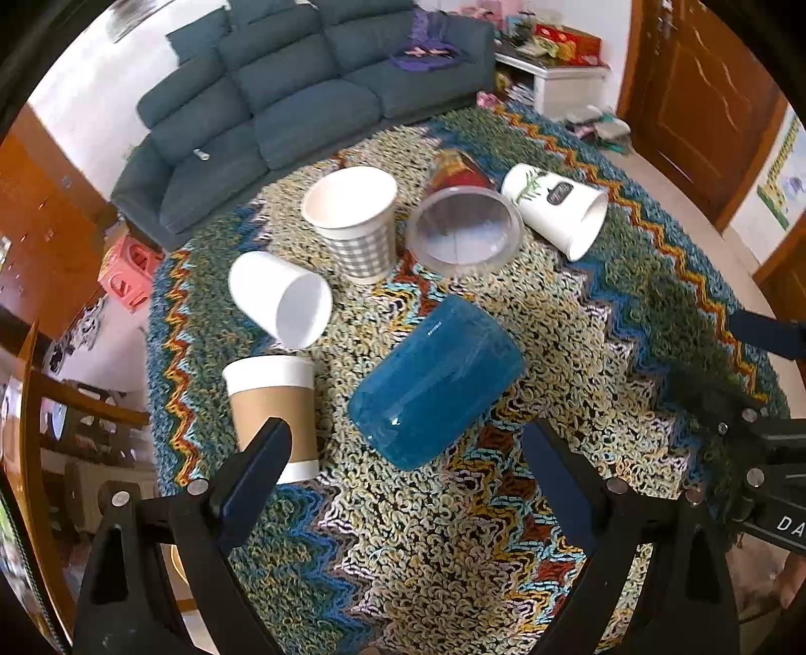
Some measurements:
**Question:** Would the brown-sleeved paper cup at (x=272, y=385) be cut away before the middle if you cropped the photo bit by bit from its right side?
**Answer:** No.

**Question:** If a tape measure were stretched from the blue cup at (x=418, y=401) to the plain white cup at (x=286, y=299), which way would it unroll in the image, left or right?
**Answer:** Left.

